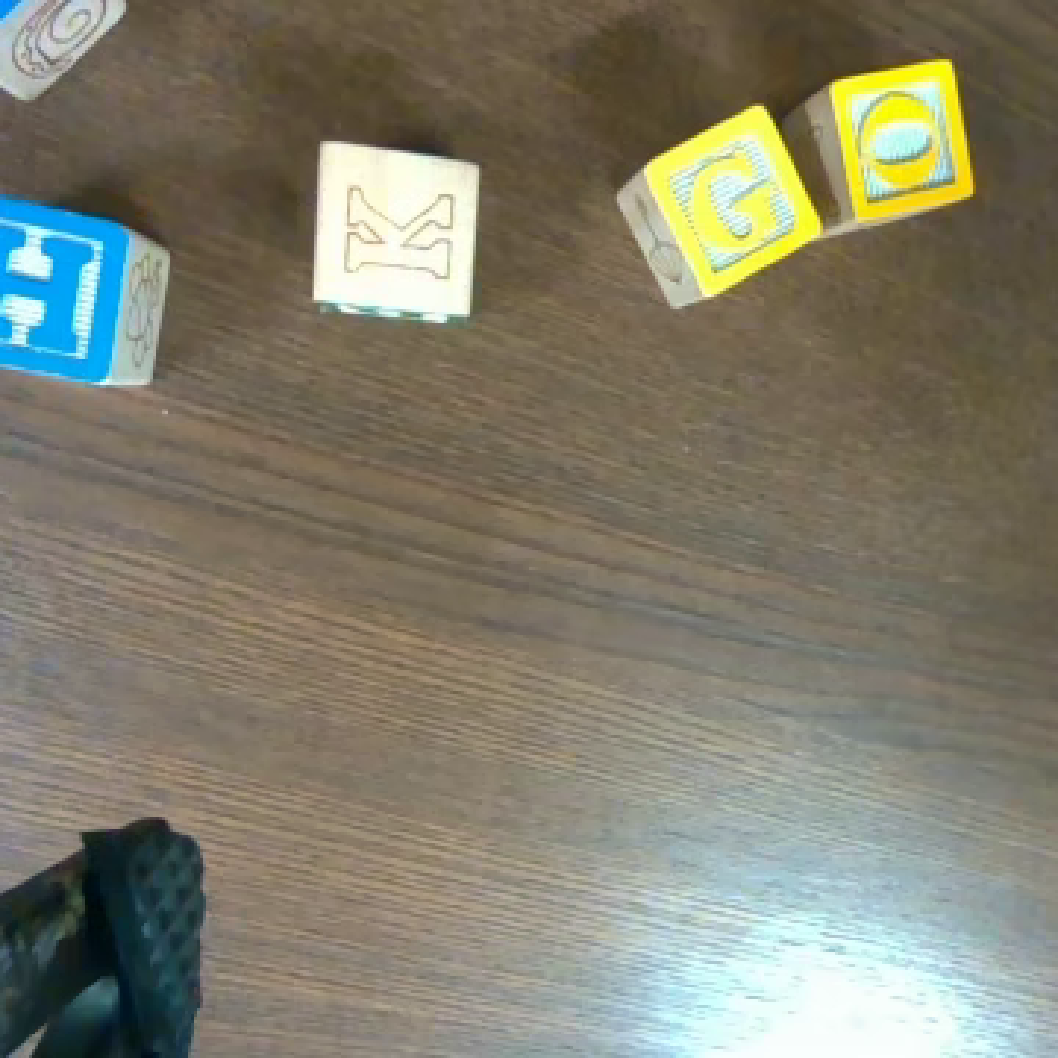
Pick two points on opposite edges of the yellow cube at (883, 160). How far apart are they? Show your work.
Actual span: about 3.1 cm
Edges: (862, 75), (897, 217)
Apparent span = sqrt((897 - 862)^2 + (217 - 75)^2) = 146 px
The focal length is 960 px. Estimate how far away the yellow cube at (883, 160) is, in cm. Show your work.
Depth = focal length * actual span / apparent span = 960 * 3.1 / 146 = 20.4 cm
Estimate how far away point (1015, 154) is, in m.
0.248
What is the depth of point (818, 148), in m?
0.214
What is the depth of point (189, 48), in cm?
19.9
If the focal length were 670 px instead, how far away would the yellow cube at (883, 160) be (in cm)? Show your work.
Depth = focal length * actual span / apparent span = 670 * 3.1 / 146 = 14.2 cm
